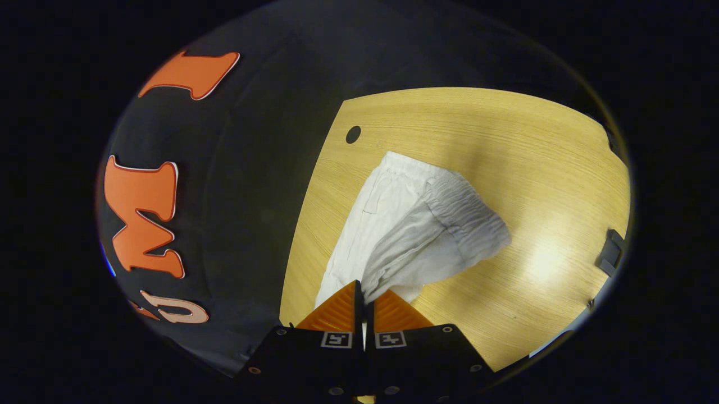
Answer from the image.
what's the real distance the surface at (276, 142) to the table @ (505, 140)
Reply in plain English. Somewhere around 50.6 centimeters.
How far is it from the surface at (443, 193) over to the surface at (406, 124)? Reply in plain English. About 18.3 centimeters, straight-line.
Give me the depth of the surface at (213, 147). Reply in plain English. I'd estimate 29.3 centimeters.
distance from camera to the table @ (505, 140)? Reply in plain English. It's about 16.8 centimeters away.
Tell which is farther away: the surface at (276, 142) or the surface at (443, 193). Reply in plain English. I'd go with the surface at (276, 142).
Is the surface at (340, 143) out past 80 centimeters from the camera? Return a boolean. False
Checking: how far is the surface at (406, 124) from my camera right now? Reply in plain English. 30.1 centimeters, roughly.
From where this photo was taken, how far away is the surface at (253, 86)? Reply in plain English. It's about 27.7 centimeters away.
